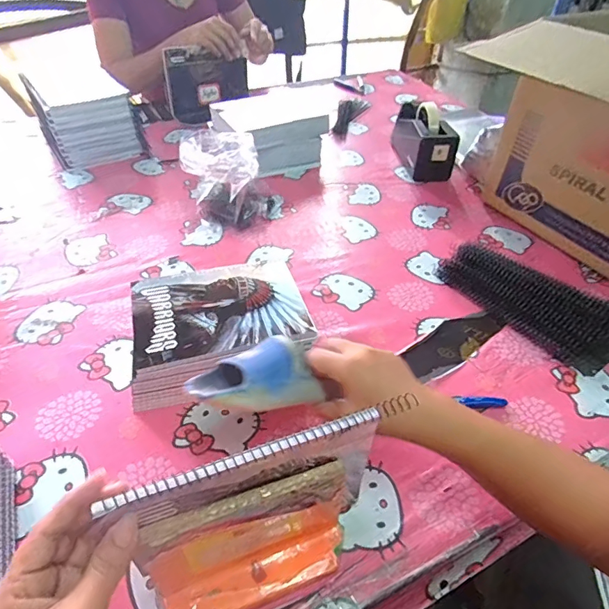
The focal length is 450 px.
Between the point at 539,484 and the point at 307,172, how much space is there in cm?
74.4

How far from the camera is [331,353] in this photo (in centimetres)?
40.8

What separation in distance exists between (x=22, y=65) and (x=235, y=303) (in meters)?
1.401

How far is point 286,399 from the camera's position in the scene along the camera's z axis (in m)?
0.392

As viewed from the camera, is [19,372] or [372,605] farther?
[19,372]

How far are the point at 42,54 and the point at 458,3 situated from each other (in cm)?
172.9

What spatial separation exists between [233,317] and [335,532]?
251 mm

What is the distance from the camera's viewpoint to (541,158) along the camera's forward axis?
0.730m

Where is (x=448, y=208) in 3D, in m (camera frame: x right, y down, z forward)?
(0.266, -0.177, 0.837)

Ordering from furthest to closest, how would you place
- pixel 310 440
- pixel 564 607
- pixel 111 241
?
pixel 111 241 > pixel 564 607 > pixel 310 440

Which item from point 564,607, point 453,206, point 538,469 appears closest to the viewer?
point 538,469

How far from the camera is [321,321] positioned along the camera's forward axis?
61.6 cm

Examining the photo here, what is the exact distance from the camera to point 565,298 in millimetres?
609

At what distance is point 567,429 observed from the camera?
50.3 centimetres

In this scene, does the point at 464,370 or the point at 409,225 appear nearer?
the point at 464,370

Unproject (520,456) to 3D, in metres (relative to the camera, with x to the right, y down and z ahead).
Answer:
(0.171, 0.121, 0.357)

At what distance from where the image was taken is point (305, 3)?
1.803m

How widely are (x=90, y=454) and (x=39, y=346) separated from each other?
7.31 inches

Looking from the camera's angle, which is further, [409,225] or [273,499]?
[409,225]

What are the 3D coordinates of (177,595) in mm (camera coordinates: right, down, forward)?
(-103, 235, 362)

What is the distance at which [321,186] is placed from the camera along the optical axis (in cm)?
90.5

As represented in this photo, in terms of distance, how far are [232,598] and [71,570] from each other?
140 mm

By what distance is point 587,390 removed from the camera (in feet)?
1.771
